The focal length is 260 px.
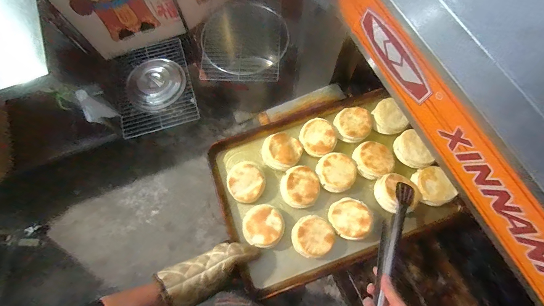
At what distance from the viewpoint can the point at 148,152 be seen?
171.3cm

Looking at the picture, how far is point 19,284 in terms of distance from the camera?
1348mm

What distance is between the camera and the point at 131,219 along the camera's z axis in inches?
61.60

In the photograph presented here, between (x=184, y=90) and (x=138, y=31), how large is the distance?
418 mm

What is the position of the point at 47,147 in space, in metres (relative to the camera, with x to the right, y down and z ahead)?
(-1.256, -0.028, 1.444)

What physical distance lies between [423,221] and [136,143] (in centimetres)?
162.2

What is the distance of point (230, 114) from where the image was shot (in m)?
1.723

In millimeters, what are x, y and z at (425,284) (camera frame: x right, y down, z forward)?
(376, 321, 633)

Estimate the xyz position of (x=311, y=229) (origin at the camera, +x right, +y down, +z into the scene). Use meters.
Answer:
(0.096, 0.184, 0.621)

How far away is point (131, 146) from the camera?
64.71 inches

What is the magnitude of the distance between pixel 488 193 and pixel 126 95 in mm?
1576

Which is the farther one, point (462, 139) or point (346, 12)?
point (346, 12)

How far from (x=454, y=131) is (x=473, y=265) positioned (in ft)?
1.624

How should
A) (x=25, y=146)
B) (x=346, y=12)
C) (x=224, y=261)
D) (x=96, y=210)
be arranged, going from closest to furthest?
(x=346, y=12) < (x=224, y=261) < (x=25, y=146) < (x=96, y=210)

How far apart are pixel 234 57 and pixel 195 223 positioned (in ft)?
3.342

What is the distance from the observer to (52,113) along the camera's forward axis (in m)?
1.297

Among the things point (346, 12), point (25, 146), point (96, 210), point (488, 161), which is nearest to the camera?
point (488, 161)

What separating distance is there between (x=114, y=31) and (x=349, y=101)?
130.5cm

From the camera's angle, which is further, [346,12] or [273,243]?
[273,243]

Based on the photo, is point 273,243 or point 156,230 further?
point 156,230

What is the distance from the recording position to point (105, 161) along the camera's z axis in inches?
63.70

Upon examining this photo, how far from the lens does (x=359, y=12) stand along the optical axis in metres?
0.463

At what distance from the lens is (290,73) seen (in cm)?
150.7
